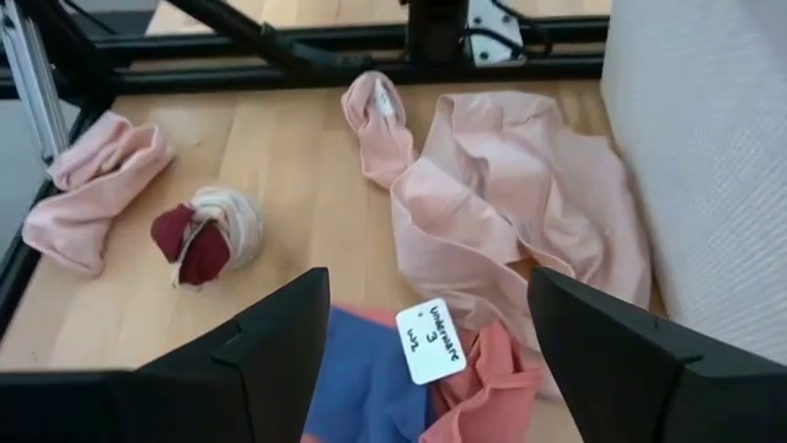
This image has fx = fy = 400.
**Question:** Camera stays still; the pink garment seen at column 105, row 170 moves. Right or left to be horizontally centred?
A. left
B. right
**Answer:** B

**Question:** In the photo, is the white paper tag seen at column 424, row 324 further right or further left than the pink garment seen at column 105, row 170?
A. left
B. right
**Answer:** B

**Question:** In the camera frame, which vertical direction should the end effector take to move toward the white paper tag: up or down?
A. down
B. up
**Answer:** A

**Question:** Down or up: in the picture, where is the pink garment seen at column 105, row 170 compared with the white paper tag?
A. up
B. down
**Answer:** A

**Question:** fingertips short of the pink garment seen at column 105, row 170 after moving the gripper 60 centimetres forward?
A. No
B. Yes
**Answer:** A

